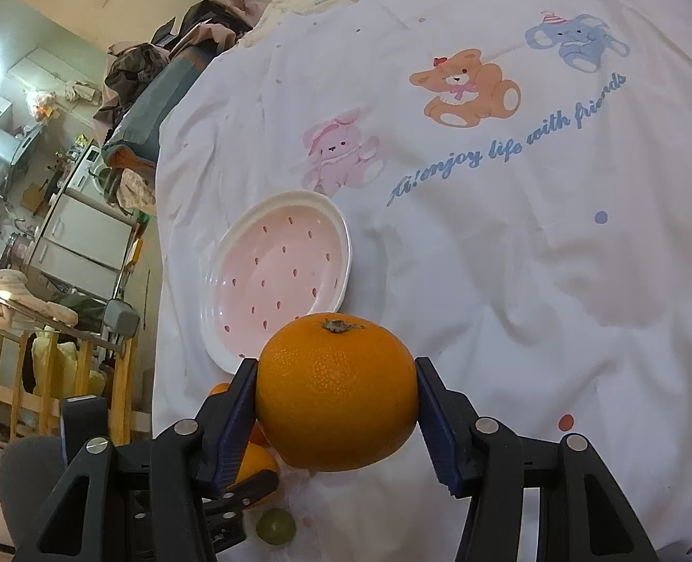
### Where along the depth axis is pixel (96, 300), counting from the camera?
1863 millimeters

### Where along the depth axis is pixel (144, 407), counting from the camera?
1328 millimeters

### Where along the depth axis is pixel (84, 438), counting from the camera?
104 millimeters

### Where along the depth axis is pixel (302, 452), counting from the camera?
91 millimeters

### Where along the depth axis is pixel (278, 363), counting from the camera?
100 millimeters

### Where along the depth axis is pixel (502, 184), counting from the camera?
222 millimeters

